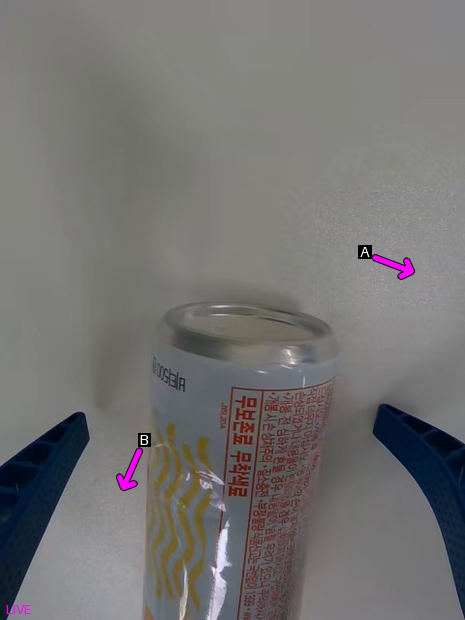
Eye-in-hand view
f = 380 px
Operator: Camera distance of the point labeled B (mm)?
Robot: About 153 millimetres.
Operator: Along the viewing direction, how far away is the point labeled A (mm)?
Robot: About 125 millimetres.
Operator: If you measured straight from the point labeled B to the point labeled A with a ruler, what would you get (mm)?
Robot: About 136 millimetres.
